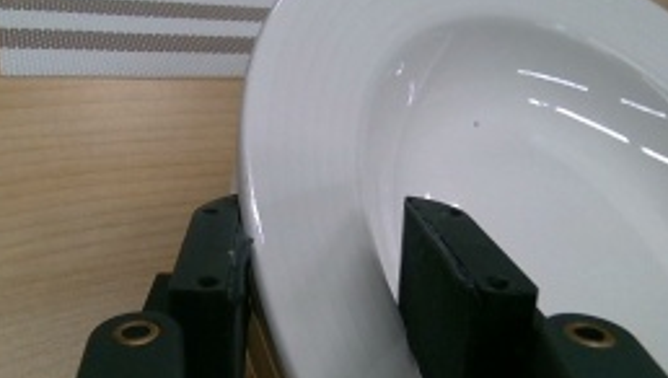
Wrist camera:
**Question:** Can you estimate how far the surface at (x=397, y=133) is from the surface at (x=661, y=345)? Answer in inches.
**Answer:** 4.1 inches.

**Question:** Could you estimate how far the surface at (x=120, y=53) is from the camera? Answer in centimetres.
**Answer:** 20.2 centimetres.

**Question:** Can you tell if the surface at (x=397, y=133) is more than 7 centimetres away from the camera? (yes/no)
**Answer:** Yes.

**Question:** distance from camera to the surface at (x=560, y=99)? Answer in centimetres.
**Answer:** 19.4 centimetres.

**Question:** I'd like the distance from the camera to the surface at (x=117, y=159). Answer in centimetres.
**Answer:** 17.1 centimetres.

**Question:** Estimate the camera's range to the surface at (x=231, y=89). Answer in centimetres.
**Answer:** 21.2 centimetres.

